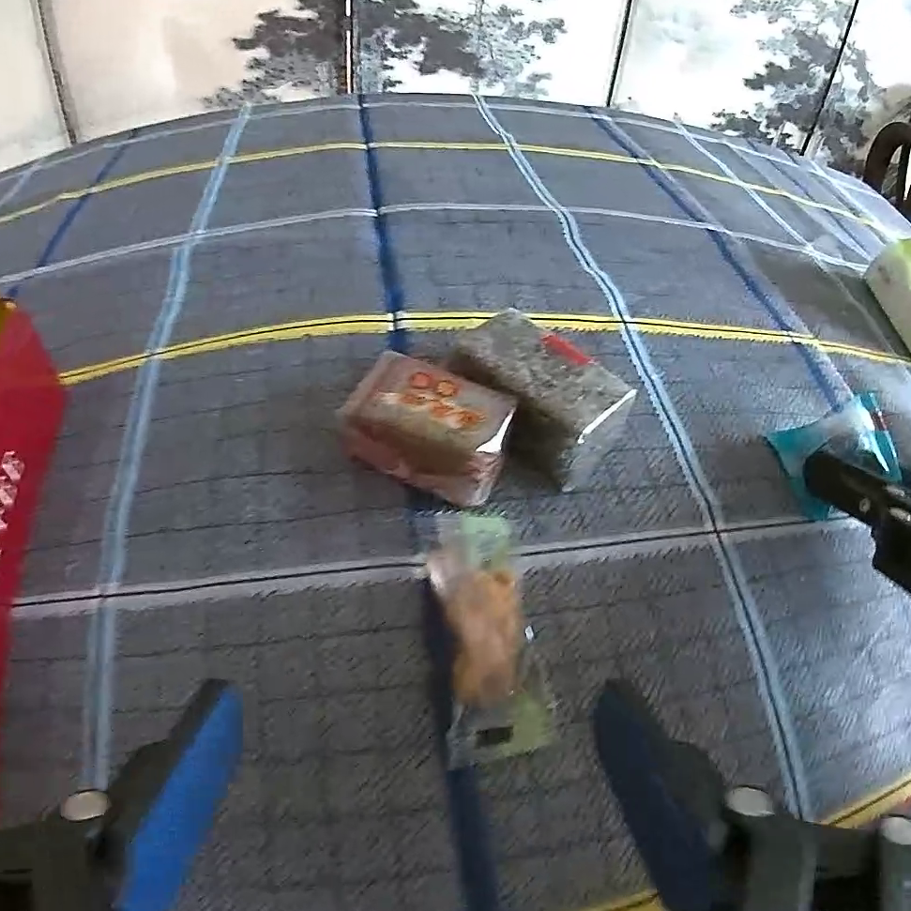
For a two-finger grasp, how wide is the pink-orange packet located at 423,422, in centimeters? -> ~5.3 centimeters
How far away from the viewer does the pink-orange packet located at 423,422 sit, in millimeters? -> ~174 millimeters
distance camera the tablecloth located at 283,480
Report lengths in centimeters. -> ~18.7 centimeters
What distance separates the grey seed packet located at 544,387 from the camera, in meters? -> ~0.179 meters
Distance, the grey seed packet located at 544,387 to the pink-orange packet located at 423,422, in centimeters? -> ~4.1 centimeters
